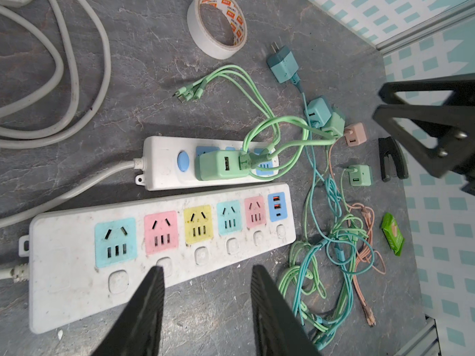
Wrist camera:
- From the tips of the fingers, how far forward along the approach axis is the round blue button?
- I'd say 150 mm.
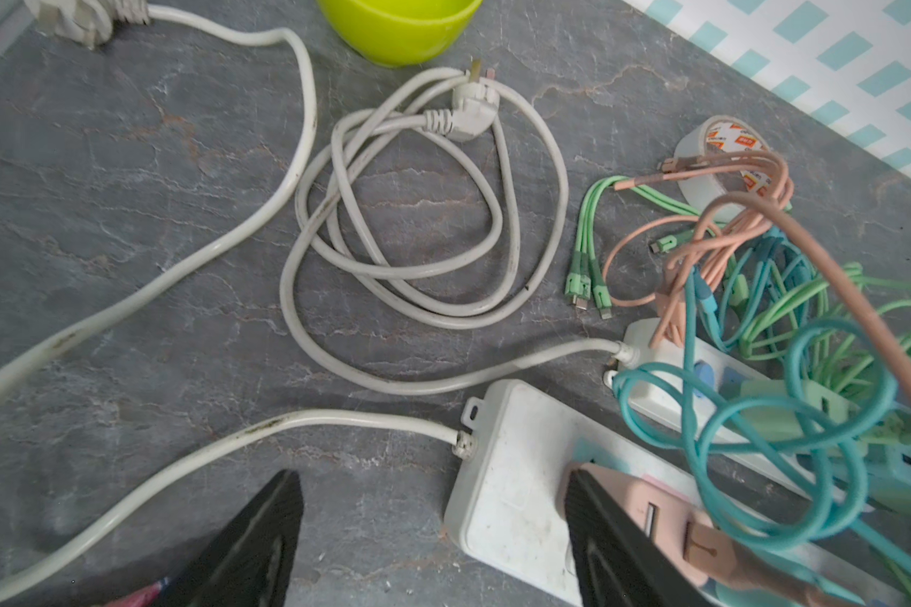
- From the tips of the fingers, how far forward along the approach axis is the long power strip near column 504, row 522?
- I'd say 38 mm.
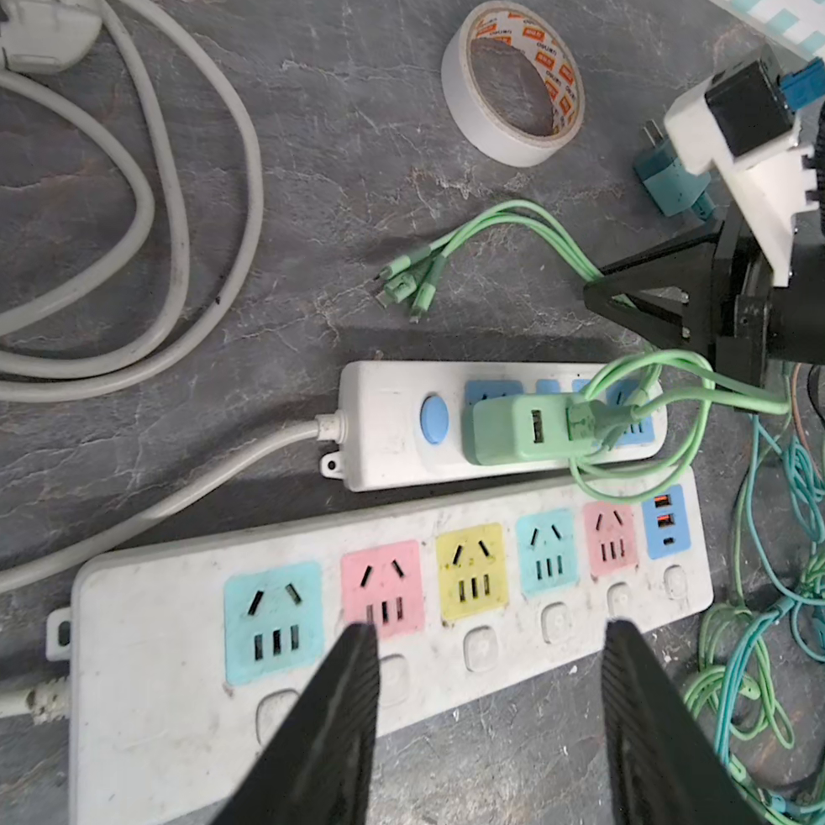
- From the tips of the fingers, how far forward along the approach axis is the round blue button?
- I'd say 148 mm.
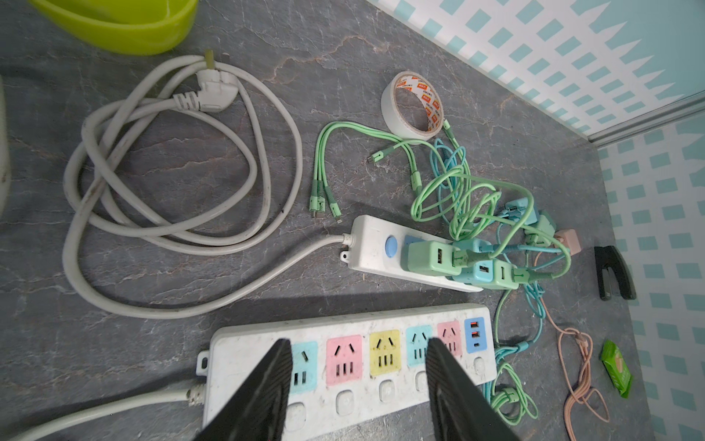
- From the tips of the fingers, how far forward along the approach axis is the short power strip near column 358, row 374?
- I'd say 69 mm.
